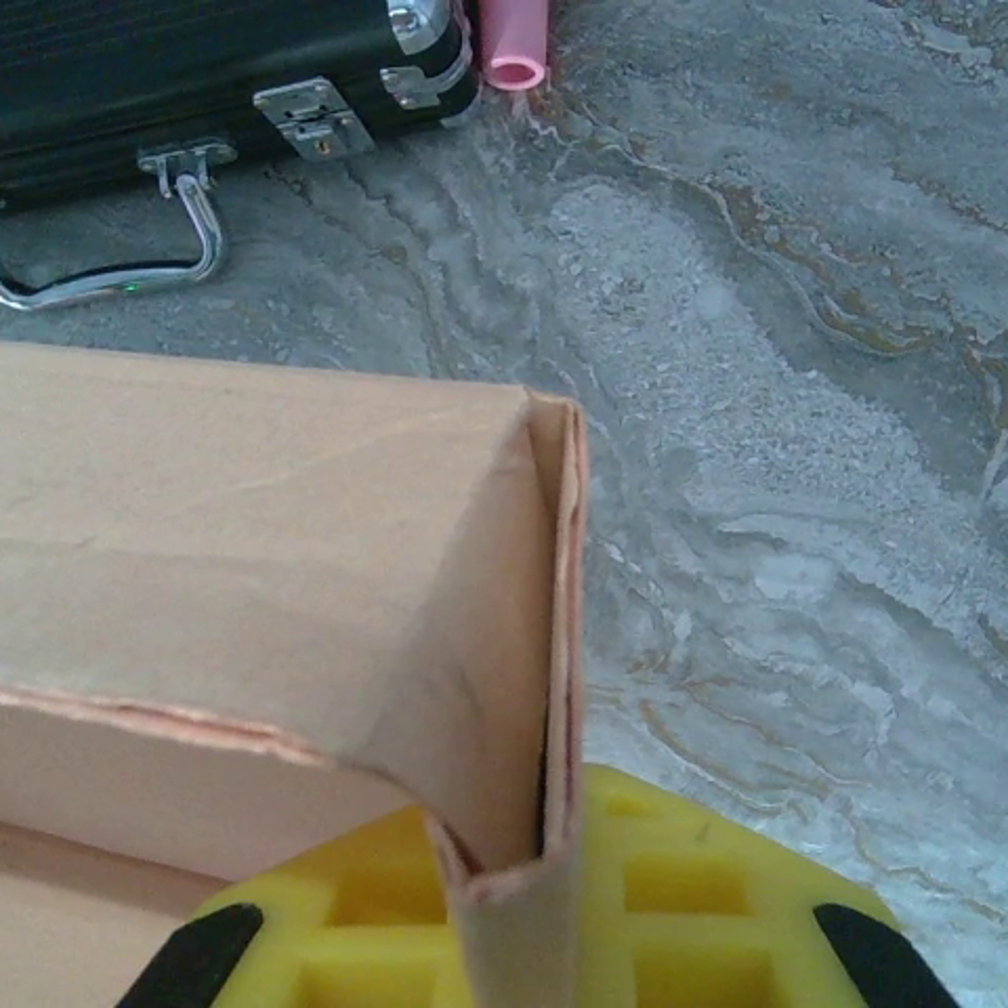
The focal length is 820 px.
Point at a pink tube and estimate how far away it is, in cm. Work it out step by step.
Pixel: (511, 47)
Opposite edges: (484, 45), (547, 45)
Apparent size = 547 − 484 = 63 px
Physical size ≈ 2.1 cm
Depth = focal length × physical size ÷ apparent size = 820 × 2.1 ÷ 63 = 27.3 cm
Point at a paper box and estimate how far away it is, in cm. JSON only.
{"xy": [194, 614], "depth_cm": 6.5}
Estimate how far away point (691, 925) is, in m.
0.061
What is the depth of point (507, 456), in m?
0.086
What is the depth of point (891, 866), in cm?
24.2
